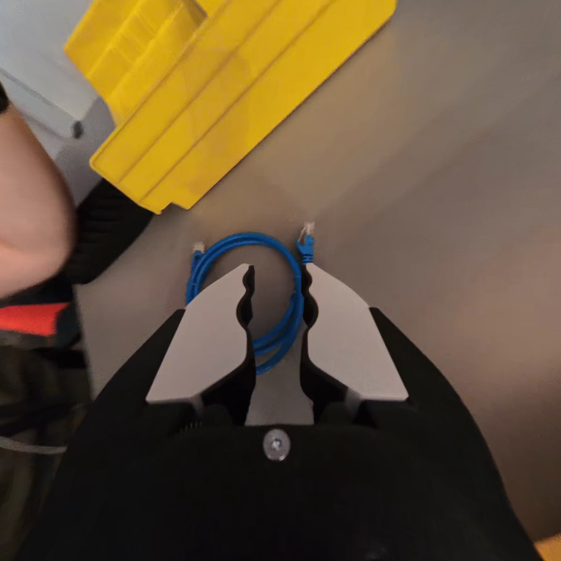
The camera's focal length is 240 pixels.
> distance from camera to point (18, 201)?
approx. 9.2 inches
> Point (215, 248) vs point (456, 241): how much deeper into the scene is the first?
approx. 2.9 inches
> Let me know the depth of point (226, 18).
approx. 5.9 inches
> What distance separates point (290, 342) from the camera?
approx. 6.9 inches
